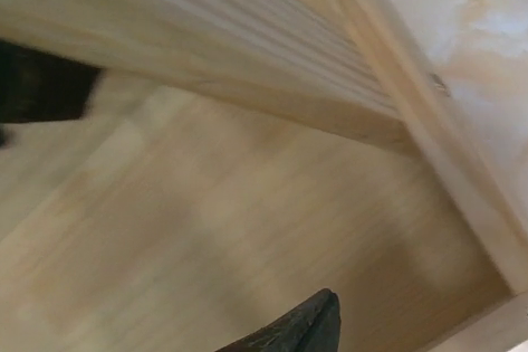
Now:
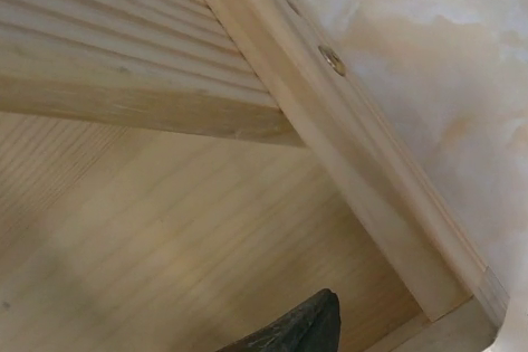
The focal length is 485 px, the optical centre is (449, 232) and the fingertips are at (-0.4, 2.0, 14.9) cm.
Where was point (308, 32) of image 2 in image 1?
[421, 62]
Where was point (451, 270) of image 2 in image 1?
out of view
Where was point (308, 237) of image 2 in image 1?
[413, 225]
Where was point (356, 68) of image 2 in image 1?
[455, 93]
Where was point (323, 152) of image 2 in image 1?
[434, 155]
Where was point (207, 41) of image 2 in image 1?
[353, 68]
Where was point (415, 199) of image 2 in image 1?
[505, 196]
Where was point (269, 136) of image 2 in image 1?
[393, 142]
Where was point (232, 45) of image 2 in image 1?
[369, 71]
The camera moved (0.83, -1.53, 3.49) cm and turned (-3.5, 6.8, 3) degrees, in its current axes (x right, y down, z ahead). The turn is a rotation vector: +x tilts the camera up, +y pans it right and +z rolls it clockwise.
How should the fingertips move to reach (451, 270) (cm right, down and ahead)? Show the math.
Match in image 1: out of view, so can't triangulate
Estimated depth ≈ 14.4 cm
Right of the camera = (x − centre x) × depth / focal length = (451 − 449) × 14.4 / 485 = 0.1 cm
Down from the camera = (y − centre y) × depth / focal length = (270 − 232) × 14.4 / 485 = 1.1 cm
From the fingertips = (right, down, depth) − fingertips = (0.1, 1.1, 14.4) − (-0.4, 2.0, 14.9) = (0.5, -0.9, -0.5) cm
Between the fingers? yes
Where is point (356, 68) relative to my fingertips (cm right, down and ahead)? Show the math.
Match in image 1: (455, 93)
Lens distortion: small
Corrected for the turn = (455, 93) rotated by (3.5, -6.8, -3) degrees = (389, 61)
Disparity in x = 389 − 356 = 33 px
Pixels from centre = 389 − 449 = -60 px
Depth = (focal length × move right − pixels from centre × move ahead) / disparity = (485 × 0.83 − (-60) × 3.49) / 33 = (402.55 − (-209.4)) / 33 = 611.95 / 33 = 18.5 cm
Right of the camera = (x − centre x) × depth / focal length = (356 − 449) × 18.5 / 485 = -3.5 cm
Down from the camera = (y − centre y) × depth / focal length = (68 − 232) × 18.5 / 485 = -6.3 cm
From the fingertips = (right, down, depth) − fingertips = (-3.5, -6.3, 18.5) − (-0.4, 2.0, 14.9) = (-3.1, -8.3, 3.6) cm
Between the fingers? no
